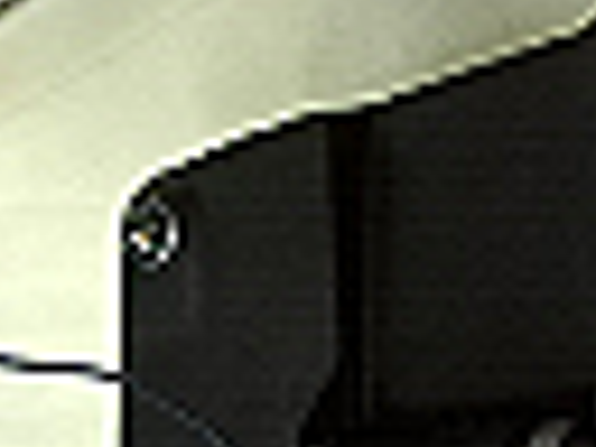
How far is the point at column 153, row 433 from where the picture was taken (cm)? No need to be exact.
68 cm from the camera.
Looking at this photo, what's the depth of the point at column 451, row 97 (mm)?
Looks like 606 mm.
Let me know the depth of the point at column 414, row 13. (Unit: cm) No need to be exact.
That's 89 cm.
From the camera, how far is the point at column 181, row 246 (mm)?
I'd say 688 mm.
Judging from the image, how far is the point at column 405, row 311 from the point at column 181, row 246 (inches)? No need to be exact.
Just about 8 in.
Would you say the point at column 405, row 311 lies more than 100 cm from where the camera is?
no
